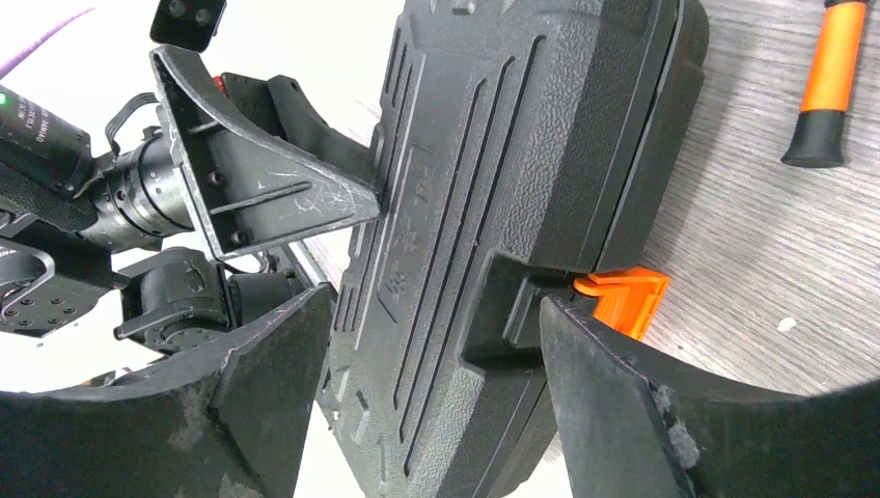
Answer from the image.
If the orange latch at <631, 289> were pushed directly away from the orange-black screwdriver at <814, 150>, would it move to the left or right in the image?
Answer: left
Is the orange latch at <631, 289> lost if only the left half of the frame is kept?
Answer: yes
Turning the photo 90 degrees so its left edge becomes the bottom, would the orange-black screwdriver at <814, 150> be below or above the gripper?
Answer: above
